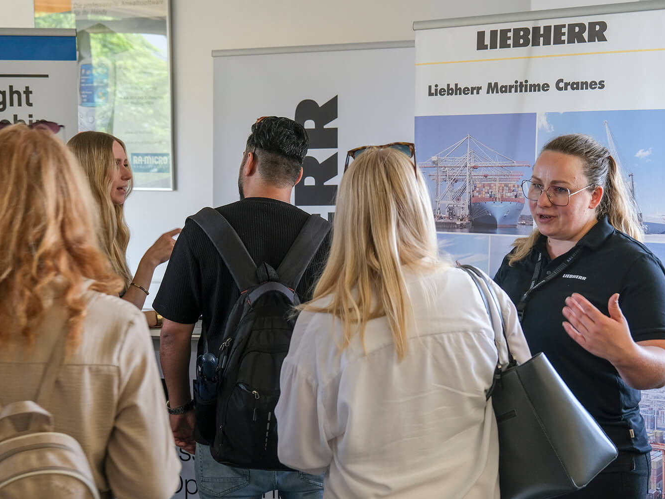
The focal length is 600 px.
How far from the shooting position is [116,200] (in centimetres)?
249

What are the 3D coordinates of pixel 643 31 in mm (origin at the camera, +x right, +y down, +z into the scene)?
(1209, -847, 2326)

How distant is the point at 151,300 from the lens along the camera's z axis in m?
4.54

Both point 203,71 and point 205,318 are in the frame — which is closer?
point 205,318

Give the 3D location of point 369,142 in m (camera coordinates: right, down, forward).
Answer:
(0.23, -0.66, 3.71)

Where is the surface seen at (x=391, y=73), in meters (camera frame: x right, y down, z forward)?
(0.37, -1.09, 3.68)

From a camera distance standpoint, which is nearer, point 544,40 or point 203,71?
point 544,40

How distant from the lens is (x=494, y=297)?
126cm

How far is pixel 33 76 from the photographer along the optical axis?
120 inches

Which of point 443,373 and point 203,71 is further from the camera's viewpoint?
point 203,71

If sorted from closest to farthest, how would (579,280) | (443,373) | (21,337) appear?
(21,337) < (443,373) < (579,280)

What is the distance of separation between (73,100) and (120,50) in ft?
4.99

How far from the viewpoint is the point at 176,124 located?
4397 millimetres

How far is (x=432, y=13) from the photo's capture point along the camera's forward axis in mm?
3897

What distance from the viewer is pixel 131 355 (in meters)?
1.04

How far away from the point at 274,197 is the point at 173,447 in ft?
2.83

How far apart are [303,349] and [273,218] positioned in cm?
59

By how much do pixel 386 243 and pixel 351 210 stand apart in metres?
0.11

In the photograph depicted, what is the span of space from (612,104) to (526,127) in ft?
1.10

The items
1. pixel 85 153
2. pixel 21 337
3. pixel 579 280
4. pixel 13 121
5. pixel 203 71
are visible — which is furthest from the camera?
pixel 203 71

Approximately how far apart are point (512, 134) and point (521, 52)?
1.11 ft

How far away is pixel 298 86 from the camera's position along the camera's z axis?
12.5 feet

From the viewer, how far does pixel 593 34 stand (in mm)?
2383
